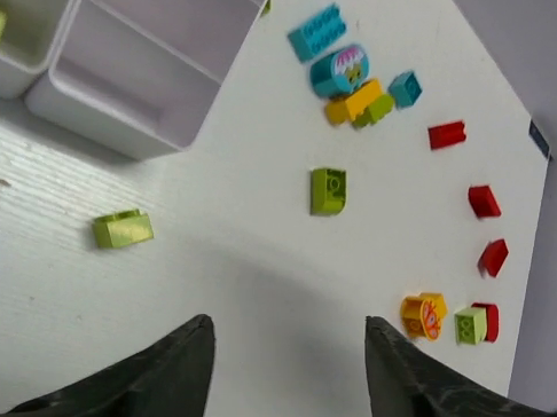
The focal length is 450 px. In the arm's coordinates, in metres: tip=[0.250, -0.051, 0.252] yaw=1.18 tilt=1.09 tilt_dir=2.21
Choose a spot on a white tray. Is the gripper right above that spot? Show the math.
White tray: at (141, 64)
Going straight down, the gripper lands at: (64, 291)
Gap right in the picture: about 0.030 m
Gap up in the picture: about 0.152 m
Picture right, in the arm's axes = (cos(yaw), sin(yaw)) = (cos(1.18), sin(1.18)) = (0.381, 0.925)
Picture up, in the arm's axes = (-sin(yaw), cos(yaw)) = (-0.925, 0.381)
Move = gap right * picture right + gap up * picture up = 0.030 * (0.381, 0.925) + 0.152 * (-0.925, 0.381) = (-0.129, 0.086) m
New position = tip + move = (0.250, -0.051) + (-0.129, 0.086) = (0.121, 0.035) m
Length of the move = sqrt((-0.129)^2 + 0.086^2) = 0.155 m
Lined up (within 0.02 m)? 0.155 >= 0.02, so no
